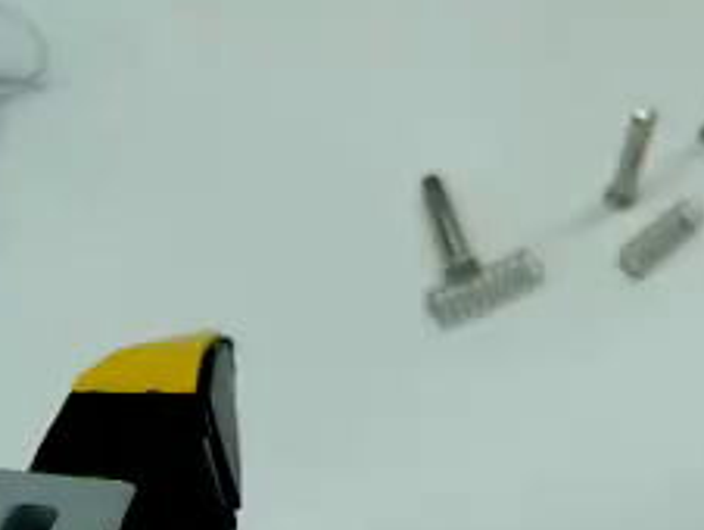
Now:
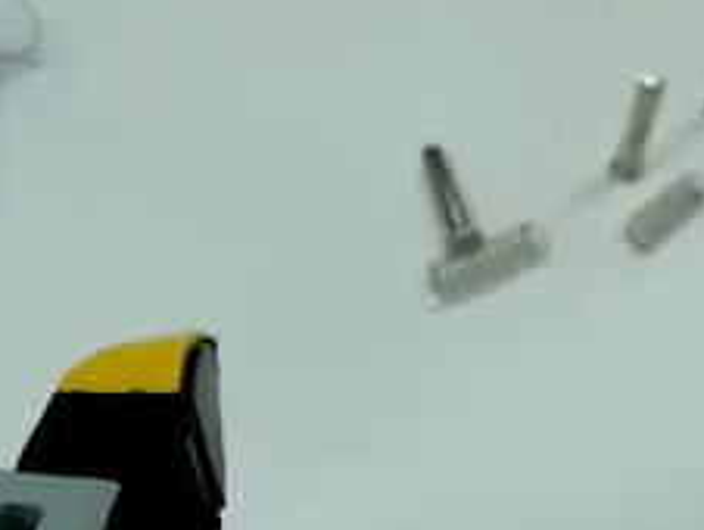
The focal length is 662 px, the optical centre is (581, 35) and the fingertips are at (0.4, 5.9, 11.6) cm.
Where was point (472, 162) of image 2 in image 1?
[469, 190]
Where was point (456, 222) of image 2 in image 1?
[454, 249]
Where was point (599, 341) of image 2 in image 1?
[594, 363]
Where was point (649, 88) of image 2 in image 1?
[642, 120]
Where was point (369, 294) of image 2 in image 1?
[369, 316]
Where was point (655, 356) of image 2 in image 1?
[649, 377]
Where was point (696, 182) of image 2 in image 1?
[686, 210]
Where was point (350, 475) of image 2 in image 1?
[353, 487]
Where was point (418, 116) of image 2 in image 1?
[417, 145]
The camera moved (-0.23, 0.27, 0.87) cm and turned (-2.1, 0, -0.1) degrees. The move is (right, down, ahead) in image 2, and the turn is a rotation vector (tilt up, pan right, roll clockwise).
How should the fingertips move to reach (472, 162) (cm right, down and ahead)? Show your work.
Match in image 1: (469, 190)
Lens distortion: small
With the camera's turn undone = (469, 190) rotated by (2.1, 0, 0.1) degrees = (470, 164)
Parallax in x = 470 − 472 = -2 px, too small to triangulate
Estimated depth ≈ 30.9 cm
Right of the camera ≈ -5.2 cm
Down from the camera ≈ 6.1 cm
Offset = (right, down, depth) − fingertips = (-5.2, 6.1, 30.9) − (0.4, 5.9, 11.6) = (-5.6, 0.2, 19.3) cm
Would closing now pinch that exact spot? no
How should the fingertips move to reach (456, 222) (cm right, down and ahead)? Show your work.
Match in image 1: (454, 249)
Lens distortion: small
With the camera's turn undone = (454, 249) rotated by (2.1, 0, 0.1) degrees = (455, 222)
Parallax in x = 455 − 456 = -1 px, too small to triangulate
Estimated depth ≈ 26.7 cm
Right of the camera ≈ -5.2 cm
Down from the camera ≈ 7.9 cm
Offset = (right, down, depth) − fingertips = (-5.2, 7.9, 26.7) − (0.4, 5.9, 11.6) = (-5.6, 2.0, 15.1) cm
Would closing now pinch that exact spot? no
